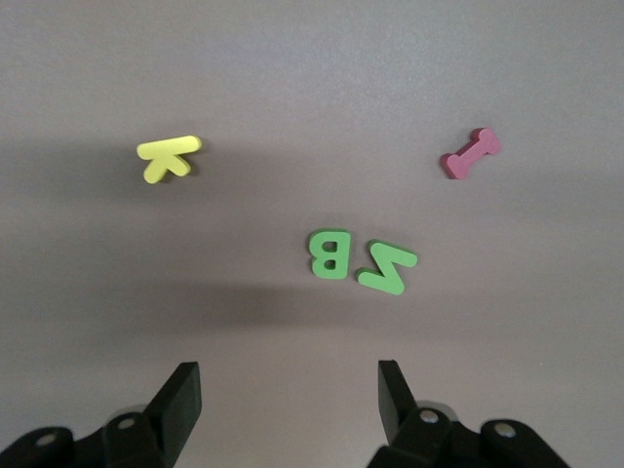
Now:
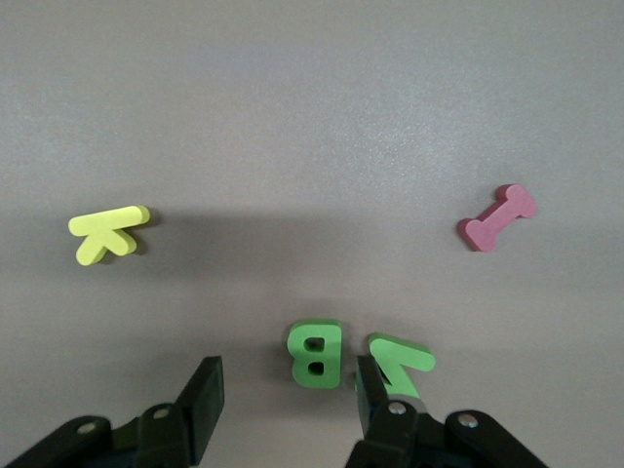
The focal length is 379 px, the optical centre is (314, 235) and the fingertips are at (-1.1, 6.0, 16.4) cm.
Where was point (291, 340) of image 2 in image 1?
[312, 244]
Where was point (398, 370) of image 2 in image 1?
[389, 266]
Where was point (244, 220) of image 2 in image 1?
[276, 150]
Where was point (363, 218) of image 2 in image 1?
[369, 151]
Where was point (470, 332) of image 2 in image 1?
[444, 240]
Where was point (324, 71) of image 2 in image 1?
[346, 28]
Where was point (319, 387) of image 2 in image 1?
[332, 278]
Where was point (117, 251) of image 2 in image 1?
[177, 172]
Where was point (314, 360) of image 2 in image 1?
[329, 258]
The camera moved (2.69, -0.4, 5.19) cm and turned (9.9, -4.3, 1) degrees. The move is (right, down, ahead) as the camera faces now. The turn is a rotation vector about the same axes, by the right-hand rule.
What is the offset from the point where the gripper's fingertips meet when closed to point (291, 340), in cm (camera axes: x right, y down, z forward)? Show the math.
Match in image 1: (312, 244)
Lens distortion: small
Without the rotation = (312, 244) rotated by (-9.9, 4.3, -1) degrees = (342, 310)
Shift in x = 342 - 291 = 51 px
Pixels from centre = 342 - 314 = 28 px
Depth = (focal length * move right - pixels from centre * move ahead) / shift = (379 * 2.69 - 28 * 5.19) / 51 = (1019.51 - 145.32) / 51 = 874.19 / 51 = 17.1 cm
Right of the camera = (x - centre x) * depth / focal length = (291 - 314) * 17.1 / 379 = -1.0 cm
Down from the camera = (y - centre y) * depth / focal length = (340 - 235) * 17.1 / 379 = 4.7 cm
Offset = (right, down, depth) - fingertips = (-1.0, 4.7, 17.1) - (-1.1, 6.0, 16.4) = (0.1, -1.3, 0.7) cm
Between the fingers? maybe
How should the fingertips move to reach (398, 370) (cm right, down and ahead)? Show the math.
Match in image 1: (389, 266)
Lens distortion: small
Without the rotation = (389, 266) rotated by (-9.9, 4.3, -1) degrees = (423, 333)
Shift in y = 333 - 370 = -37 px
Pixels from centre = 333 - 235 = 98 px
Depth = (focal length * move down - pixels from centre * move ahead) / shift = (379 * (-0.4) - 98 * 5.19) / (-37) = (-151.6 - 508.62) / (-37) = -660.22 / (-37) = 17.8 cm
Right of the camera = (x - centre x) * depth / focal length = (398 - 314) * 17.8 / 379 = 3.9 cm
Down from the camera = (y - centre y) * depth / focal length = (370 - 235) * 17.8 / 379 = 6.3 cm
Offset = (right, down, depth) - fingertips = (3.9, 6.3, 17.8) - (-1.1, 6.0, 16.4) = (5.0, 0.3, 1.4) cm
Between the fingers? no
